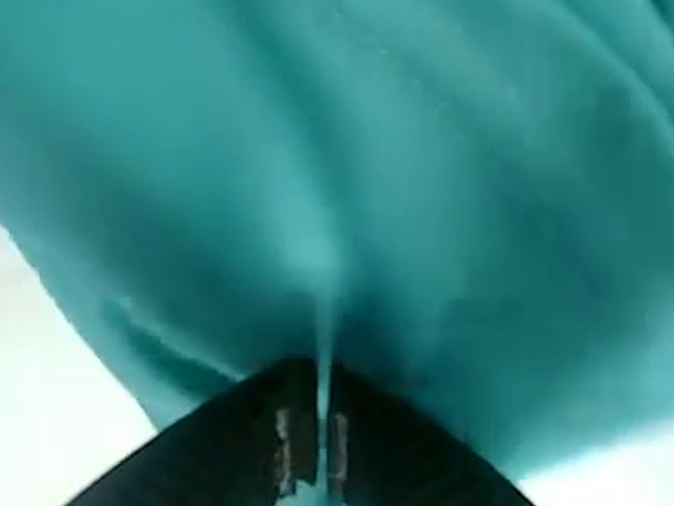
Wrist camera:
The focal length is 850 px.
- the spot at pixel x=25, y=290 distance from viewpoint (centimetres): 14.0
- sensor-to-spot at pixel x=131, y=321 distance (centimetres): 14.1
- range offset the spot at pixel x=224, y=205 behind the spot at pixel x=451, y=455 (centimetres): 2.4
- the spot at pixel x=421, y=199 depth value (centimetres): 13.2
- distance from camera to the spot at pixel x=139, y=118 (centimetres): 13.0
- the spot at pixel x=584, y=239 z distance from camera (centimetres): 13.1
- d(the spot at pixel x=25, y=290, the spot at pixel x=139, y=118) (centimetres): 3.5
